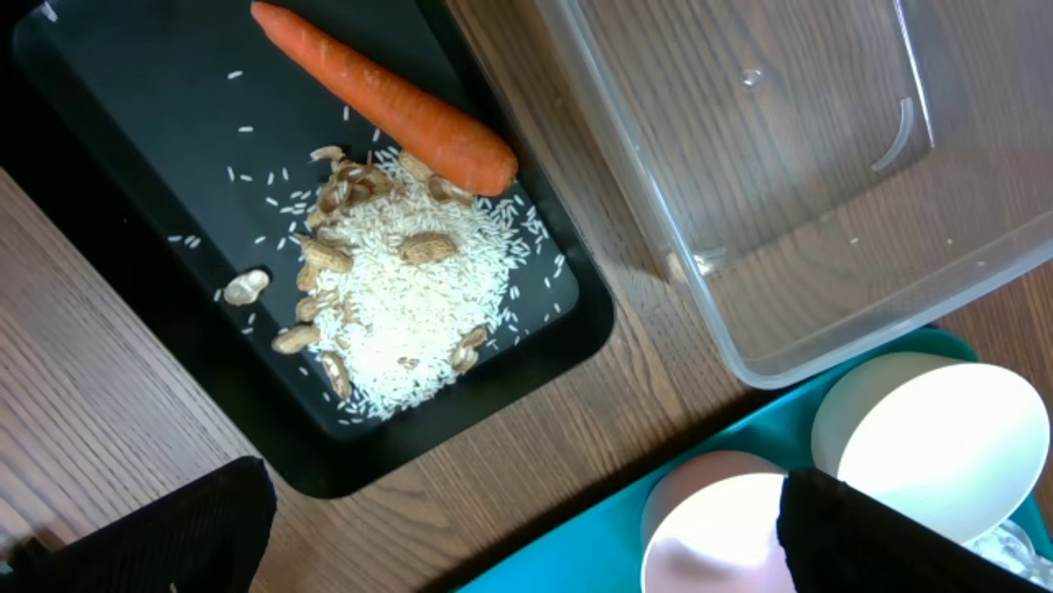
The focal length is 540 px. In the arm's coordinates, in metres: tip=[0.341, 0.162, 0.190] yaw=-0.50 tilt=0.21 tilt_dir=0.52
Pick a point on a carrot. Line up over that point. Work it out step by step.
Carrot: at (466, 154)
Going straight down, the gripper lands at: (486, 262)
Offset right in the image ≈ -0.010 m
Offset up in the image ≈ 0.055 m
Image right, in the arm's axes = (cos(yaw), sin(yaw)) = (cos(-0.50), sin(-0.50)) = (0.878, -0.479)
Image up, in the arm's axes = (-sin(yaw), cos(yaw)) = (0.479, 0.878)
Move = offset right × image right + offset up × image up = -0.010 × (0.878, -0.479) + 0.055 × (0.479, 0.878) = (0.018, 0.053) m
Goal = tip + move = (0.341, 0.162) + (0.018, 0.053) = (0.359, 0.215) m
Distance to move = √(0.018² + 0.053²) = 0.056 m
Lined up already (within 0.02 m)? 0.056 ≥ 0.02, so no
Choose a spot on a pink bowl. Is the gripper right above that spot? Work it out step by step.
Pink bowl: at (711, 511)
Going straight down, the gripper lands at: (486, 262)
Offset right in the image ≈ 0.137 m
Offset up in the image ≈ -0.157 m
Image right, in the arm's axes = (cos(yaw), sin(yaw)) = (cos(-0.50), sin(-0.50)) = (0.878, -0.479)
Image up, in the arm's axes = (-sin(yaw), cos(yaw)) = (0.479, 0.878)
Move = offset right × image right + offset up × image up = 0.137 × (0.878, -0.479) + (-0.157) × (0.479, 0.878) = (0.045, -0.203) m
Goal = tip + move = (0.341, 0.162) + (0.045, -0.203) = (0.386, -0.041) m
Distance to move = √(0.045² + (-0.203)²) = 0.208 m
Lined up (within 0.02 m)? 0.208 ≥ 0.02, so no
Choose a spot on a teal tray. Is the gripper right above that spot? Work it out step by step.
Teal tray: at (583, 559)
Going straight down, the gripper lands at: (486, 262)
Offset right in the image ≈ 0.061 m
Offset up in the image ≈ -0.197 m
Image right, in the arm's axes = (cos(yaw), sin(yaw)) = (cos(-0.50), sin(-0.50)) = (0.878, -0.479)
Image up, in the arm's axes = (-sin(yaw), cos(yaw)) = (0.479, 0.878)
Move = offset right × image right + offset up × image up = 0.061 × (0.878, -0.479) + (-0.197) × (0.479, 0.878) = (-0.041, -0.202) m
Goal = tip + move = (0.341, 0.162) + (-0.041, -0.202) = (0.300, -0.040) m
Distance to move = √((-0.041)² + (-0.202)²) = 0.206 m
Lined up (within 0.02 m)? 0.206 ≥ 0.02, so no
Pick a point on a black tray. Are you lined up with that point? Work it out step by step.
Black tray: at (155, 142)
Going straight down, the gripper lands at: (486, 262)
Offset right in the image ≈ -0.157 m
Offset up in the image ≈ 0.059 m
Image right, in the arm's axes = (cos(yaw), sin(yaw)) = (cos(-0.50), sin(-0.50)) = (0.878, -0.479)
Image up, in the arm's axes = (-sin(yaw), cos(yaw)) = (0.479, 0.878)
Move = offset right × image right + offset up × image up = -0.157 × (0.878, -0.479) + 0.059 × (0.479, 0.878) = (-0.110, 0.127) m
Goal = tip + move = (0.341, 0.162) + (-0.110, 0.127) = (0.231, 0.289) m
Distance to move = √((-0.110)² + 0.127²) = 0.168 m
Lined up (within 0.02 m)? 0.168 ≥ 0.02, so no
